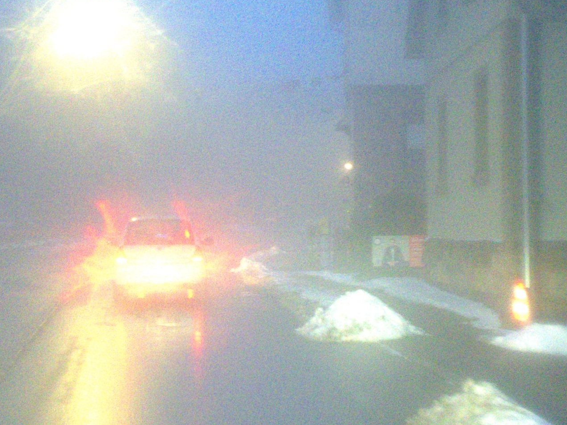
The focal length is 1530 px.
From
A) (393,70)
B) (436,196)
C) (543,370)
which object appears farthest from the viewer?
(393,70)

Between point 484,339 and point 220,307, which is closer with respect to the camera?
point 484,339

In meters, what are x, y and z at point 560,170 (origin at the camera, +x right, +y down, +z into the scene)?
(3.51, -0.52, 19.47)

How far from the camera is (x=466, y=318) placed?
1980 centimetres

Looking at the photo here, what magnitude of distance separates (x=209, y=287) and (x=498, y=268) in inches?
224

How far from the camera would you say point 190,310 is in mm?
24858

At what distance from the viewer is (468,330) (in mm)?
19143

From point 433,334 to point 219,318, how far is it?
739 cm

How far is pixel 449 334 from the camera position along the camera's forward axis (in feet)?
59.1

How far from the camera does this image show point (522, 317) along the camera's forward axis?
17.5 meters

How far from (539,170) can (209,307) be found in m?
7.34

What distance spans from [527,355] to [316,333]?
122 inches

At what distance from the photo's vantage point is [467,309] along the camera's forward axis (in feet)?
68.2

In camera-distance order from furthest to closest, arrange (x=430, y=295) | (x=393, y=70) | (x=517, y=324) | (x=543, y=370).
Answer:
(x=393, y=70) → (x=430, y=295) → (x=517, y=324) → (x=543, y=370)

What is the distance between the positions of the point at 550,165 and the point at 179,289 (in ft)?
24.8

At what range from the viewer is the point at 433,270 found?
93.6ft

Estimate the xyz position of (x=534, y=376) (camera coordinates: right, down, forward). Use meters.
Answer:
(2.28, 1.47, 13.92)

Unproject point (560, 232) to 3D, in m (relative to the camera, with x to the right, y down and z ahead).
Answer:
(3.52, 0.26, 19.52)

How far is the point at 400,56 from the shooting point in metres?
41.7

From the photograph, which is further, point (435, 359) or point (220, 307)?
point (220, 307)

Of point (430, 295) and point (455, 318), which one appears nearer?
point (455, 318)

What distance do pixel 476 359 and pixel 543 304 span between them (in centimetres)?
244

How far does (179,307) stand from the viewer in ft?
81.3
